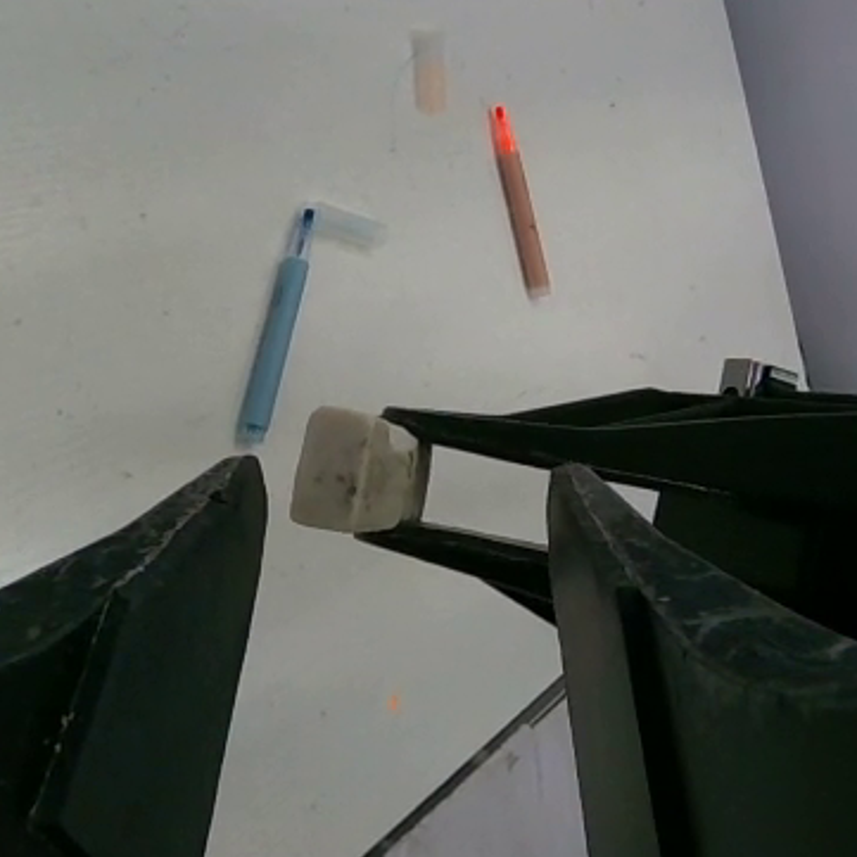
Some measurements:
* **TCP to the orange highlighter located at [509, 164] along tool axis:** 13 inches.
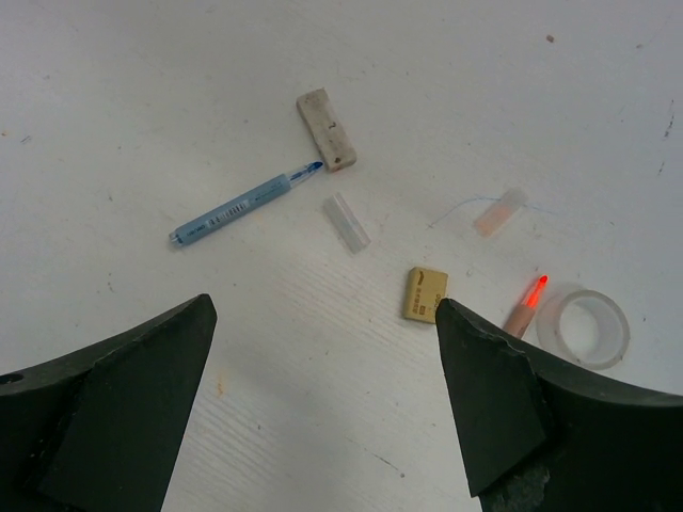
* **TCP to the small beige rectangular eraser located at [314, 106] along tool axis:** 7 inches.
